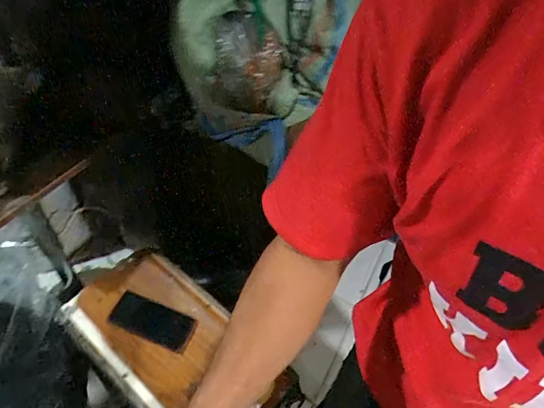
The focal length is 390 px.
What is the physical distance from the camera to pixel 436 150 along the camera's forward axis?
233 millimetres

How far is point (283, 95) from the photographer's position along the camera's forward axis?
84.8cm

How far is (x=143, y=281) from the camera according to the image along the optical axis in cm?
85.5

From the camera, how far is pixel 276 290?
40.5 centimetres

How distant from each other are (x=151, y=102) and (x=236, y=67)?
7.47 inches

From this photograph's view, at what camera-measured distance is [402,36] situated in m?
0.227

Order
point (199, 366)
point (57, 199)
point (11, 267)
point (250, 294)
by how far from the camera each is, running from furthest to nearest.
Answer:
point (57, 199) → point (11, 267) → point (199, 366) → point (250, 294)

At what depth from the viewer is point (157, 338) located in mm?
805

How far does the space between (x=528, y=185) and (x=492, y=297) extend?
0.083 metres

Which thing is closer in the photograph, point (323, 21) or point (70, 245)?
point (323, 21)

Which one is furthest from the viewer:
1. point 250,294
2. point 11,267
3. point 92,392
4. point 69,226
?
point 69,226

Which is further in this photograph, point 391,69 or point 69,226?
point 69,226

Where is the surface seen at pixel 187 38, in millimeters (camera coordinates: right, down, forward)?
(-151, -296, 702)

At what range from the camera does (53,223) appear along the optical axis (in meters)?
1.359

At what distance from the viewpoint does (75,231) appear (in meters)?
1.443

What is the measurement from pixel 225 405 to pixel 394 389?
0.866 feet

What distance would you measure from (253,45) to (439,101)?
665mm

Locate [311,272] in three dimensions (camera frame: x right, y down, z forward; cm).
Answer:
(4.2, 7.2, 41.2)

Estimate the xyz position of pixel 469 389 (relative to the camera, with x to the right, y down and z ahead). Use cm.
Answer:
(16.8, 15.8, 33.4)

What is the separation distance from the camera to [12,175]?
0.718 m

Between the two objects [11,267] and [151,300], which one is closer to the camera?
[151,300]

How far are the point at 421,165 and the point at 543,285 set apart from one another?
0.094m

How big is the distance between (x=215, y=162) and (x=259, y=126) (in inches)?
5.07
